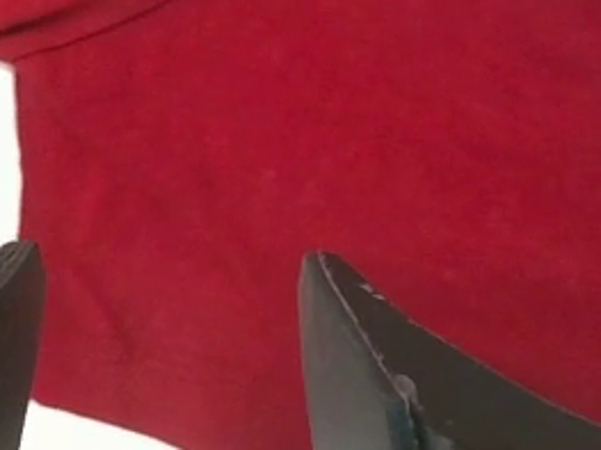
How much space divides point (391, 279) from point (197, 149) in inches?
2.55

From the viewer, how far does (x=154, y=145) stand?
9.95 inches

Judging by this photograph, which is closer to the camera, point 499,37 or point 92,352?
point 499,37

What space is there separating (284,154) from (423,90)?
40 millimetres

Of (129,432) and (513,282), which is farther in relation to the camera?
(129,432)

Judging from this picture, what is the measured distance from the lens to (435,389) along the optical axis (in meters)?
0.091

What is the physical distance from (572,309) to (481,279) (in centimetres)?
2.1

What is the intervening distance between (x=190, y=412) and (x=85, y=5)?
0.404ft

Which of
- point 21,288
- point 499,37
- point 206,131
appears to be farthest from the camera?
point 206,131

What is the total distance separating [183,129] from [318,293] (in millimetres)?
133

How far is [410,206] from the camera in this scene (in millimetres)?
225

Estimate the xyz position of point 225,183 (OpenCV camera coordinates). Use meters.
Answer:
(-0.021, -0.011, 0.244)

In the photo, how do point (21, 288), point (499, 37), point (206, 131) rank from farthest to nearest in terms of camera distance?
point (206, 131) > point (499, 37) > point (21, 288)

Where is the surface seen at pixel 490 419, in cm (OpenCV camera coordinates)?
(1.6, 1.7, 8.2)

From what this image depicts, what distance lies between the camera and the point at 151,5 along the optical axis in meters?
0.252

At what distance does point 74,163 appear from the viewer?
26.4cm

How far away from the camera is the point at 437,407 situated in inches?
3.36

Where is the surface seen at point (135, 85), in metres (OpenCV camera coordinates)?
(-0.048, -0.040, 0.255)

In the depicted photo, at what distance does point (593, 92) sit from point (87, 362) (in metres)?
0.157

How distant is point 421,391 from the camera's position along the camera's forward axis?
3.54 inches

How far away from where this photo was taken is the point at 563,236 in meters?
0.211

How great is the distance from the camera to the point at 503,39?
21.5cm
